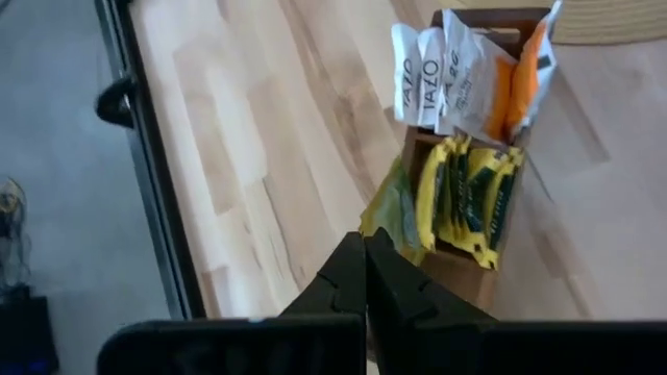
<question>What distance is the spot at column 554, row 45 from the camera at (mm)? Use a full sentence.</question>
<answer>Measured from the camera, the spot at column 554, row 45 is 247 mm away.</answer>
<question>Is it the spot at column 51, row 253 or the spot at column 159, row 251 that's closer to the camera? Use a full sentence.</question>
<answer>Of the spot at column 51, row 253 and the spot at column 159, row 251, the shallower in depth is the spot at column 159, row 251.</answer>
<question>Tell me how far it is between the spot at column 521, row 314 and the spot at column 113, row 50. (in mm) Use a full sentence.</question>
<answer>The distance from the spot at column 521, row 314 to the spot at column 113, row 50 is 569 mm.</answer>
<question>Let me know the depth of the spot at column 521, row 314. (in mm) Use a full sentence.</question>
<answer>The spot at column 521, row 314 has a depth from the camera of 248 mm.</answer>
